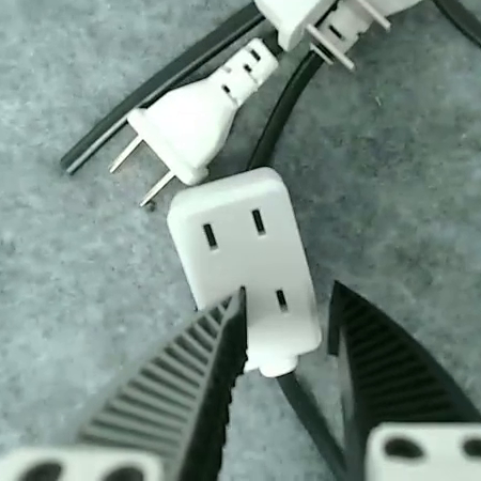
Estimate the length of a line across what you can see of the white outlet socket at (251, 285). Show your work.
Actual span ≈ 5.2 cm
Edge pixels: (219, 180), (279, 375)
Span in the image = sqrt((279 - 219)^2 + (375 - 180)^2) = 204 px
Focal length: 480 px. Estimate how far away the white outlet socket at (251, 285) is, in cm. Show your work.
Distance from the camera = focal length * actual span / span in the image = 480 * 5.2 / 204 = 12.2 cm
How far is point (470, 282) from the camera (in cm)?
14.0
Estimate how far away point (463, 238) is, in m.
0.138
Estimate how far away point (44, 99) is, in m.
0.129
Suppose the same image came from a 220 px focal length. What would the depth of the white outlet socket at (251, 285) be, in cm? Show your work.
Distance from the camera = focal length * actual span / span in the image = 220 * 5.2 / 204 = 5.6 cm
